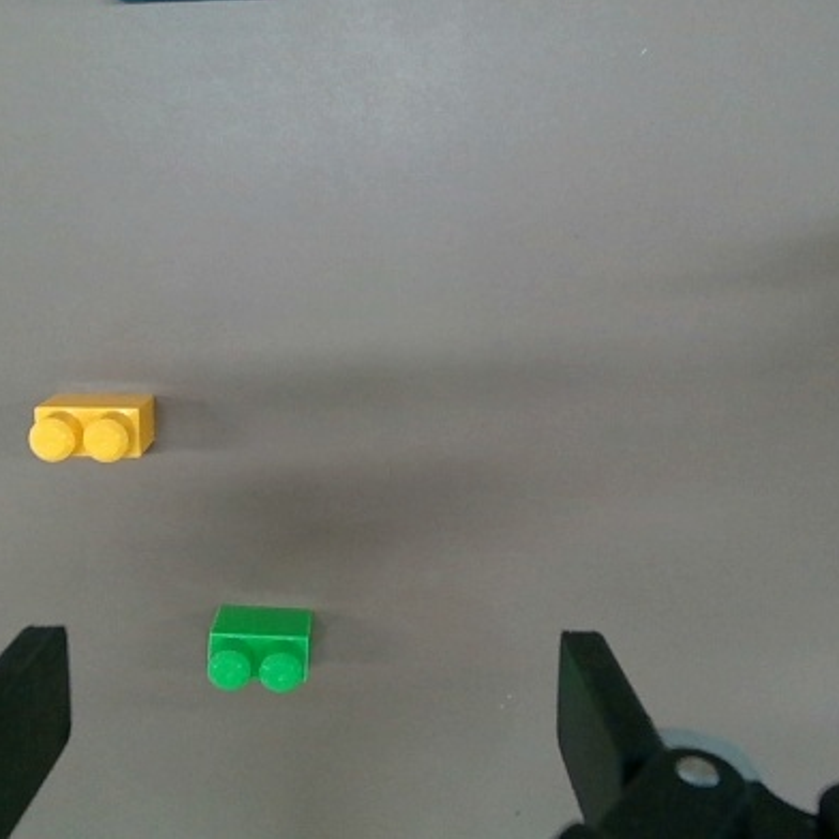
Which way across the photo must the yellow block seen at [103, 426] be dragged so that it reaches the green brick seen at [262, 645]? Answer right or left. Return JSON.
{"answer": "right"}
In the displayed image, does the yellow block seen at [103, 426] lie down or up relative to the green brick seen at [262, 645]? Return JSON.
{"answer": "up"}
